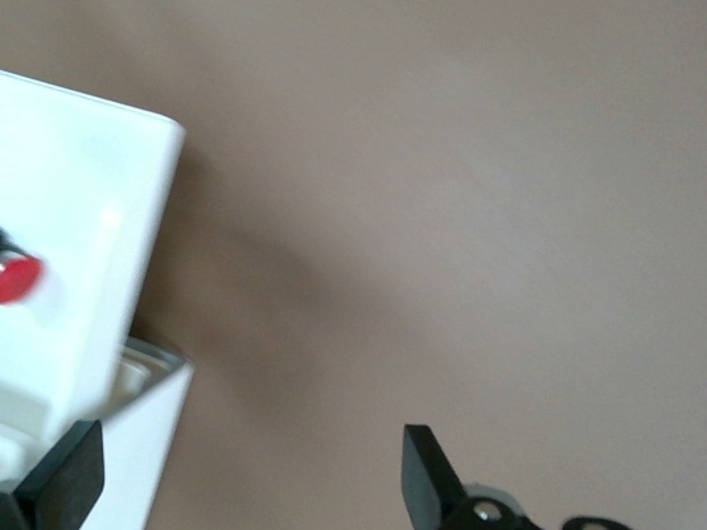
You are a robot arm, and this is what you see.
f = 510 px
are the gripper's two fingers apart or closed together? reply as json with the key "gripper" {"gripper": "apart"}
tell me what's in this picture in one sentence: a white boxy object with something red on it sits at the left over a plain brownish surface, with black gripper fingers poking in at the bottom.
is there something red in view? yes, there's a rounded red thing at the left edge.
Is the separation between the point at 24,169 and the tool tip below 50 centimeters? Yep
